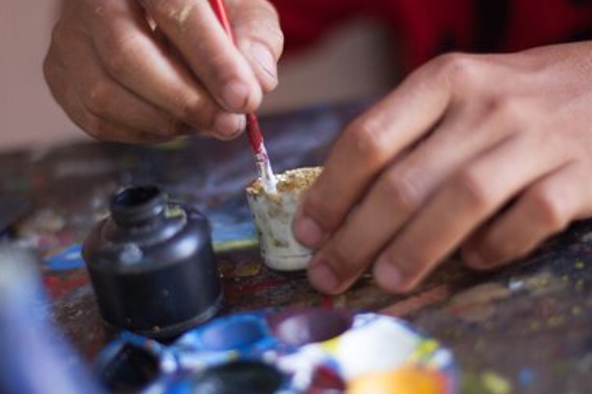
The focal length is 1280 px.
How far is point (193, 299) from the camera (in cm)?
49.8
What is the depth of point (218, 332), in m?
0.49
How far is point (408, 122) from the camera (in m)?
0.49
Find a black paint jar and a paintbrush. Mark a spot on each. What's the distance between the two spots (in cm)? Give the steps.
Black paint jar: pixel (153, 265), depth ≈ 48.6 cm
Paintbrush: pixel (222, 17), depth ≈ 54.5 cm
Gap across the image ≈ 10.5 cm
Depth gap = 54.5 - 48.6 = 5.9 cm
Straight-line distance = sqrt(gap across the image^2 + depth gap^2) = sqrt(10.5^2 + 5.9^2) = 12.0 cm
